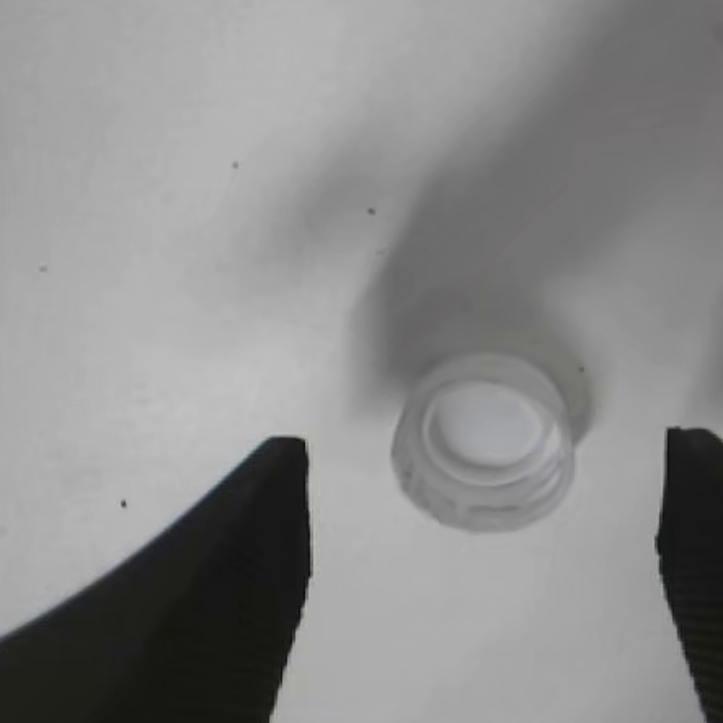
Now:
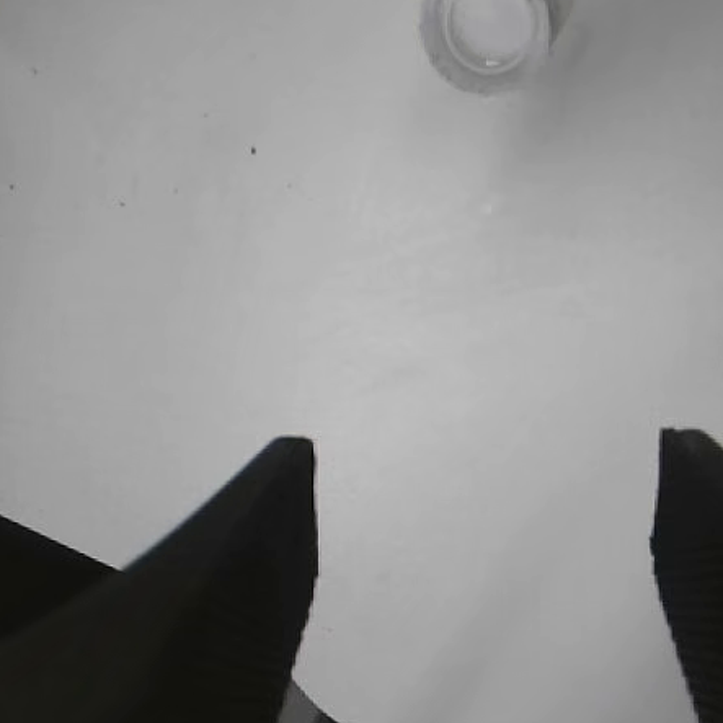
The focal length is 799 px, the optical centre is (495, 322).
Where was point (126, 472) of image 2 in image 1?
out of view
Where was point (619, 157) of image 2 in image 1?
[625, 599]
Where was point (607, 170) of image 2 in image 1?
[607, 610]
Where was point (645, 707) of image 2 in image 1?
out of view
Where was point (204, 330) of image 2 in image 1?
hidden
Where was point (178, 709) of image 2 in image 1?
on the gripper
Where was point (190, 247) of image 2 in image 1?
[1, 590]
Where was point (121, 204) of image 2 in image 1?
out of view
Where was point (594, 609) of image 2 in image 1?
out of view
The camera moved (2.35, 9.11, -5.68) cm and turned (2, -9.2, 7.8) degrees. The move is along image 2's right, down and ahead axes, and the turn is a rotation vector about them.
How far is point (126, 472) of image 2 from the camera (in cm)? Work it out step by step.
Match in image 1: out of view, so can't triangulate
Estimated depth ≈ 26.5 cm
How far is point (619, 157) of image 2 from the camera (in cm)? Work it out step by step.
Match in image 1: (625, 599)
Lens distortion: small
Without the rotation = (625, 599) rotated by (-2, 9.2, -7.8) degrees = (805, 613)
Disparity in y = 613 - 157 = 456 px
Pixels from centre = 613 - 322 = 291 px
Depth = (focal length × move down - pixels from centre × move ahead) / disparity = (799 × 9.11 - 291 × (-5.68)) / 456 = (7278.89 - (-1652.88)) / 456 = 8931.77 / 456 = 19.6 cm
